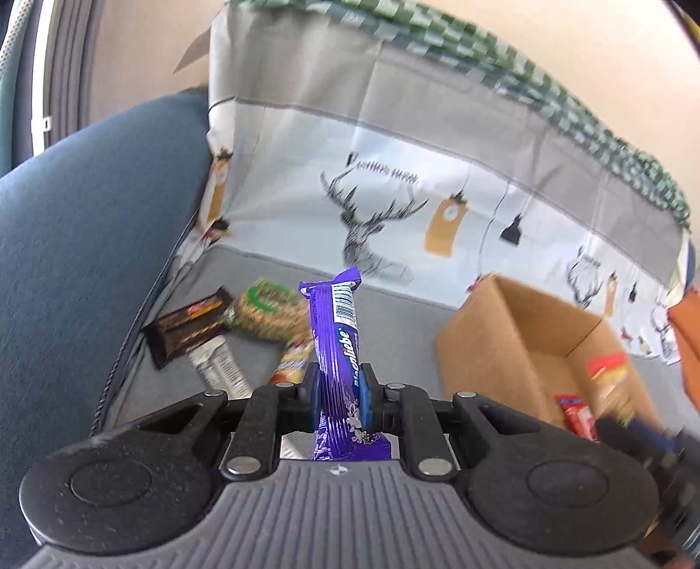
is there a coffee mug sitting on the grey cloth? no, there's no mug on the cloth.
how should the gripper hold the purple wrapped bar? grip it gently around the middle so the bar inside doesn't snap.
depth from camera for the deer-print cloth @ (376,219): About 55.5 centimeters
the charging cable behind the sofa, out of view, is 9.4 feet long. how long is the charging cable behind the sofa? it's 9.4 feet long.
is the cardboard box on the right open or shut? it's open at the top.
